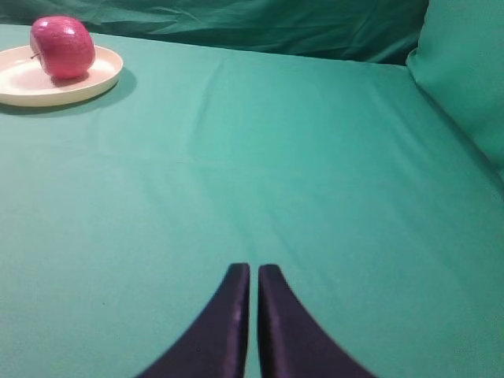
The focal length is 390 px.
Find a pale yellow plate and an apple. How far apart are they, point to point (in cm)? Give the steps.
Pale yellow plate: pixel (27, 86), depth ≈ 51.0 cm
Apple: pixel (61, 43), depth ≈ 47.3 cm
Offset in the image plane ≈ 7.6 cm
Depth offset = 51.0 − 47.3 = 3.7 cm
Total distance = √(offset in the image plane² + depth offset²) = √(7.6² + 3.7²) = 8.5 cm
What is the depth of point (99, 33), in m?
0.725
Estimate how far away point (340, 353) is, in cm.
7.3
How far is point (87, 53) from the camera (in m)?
0.502
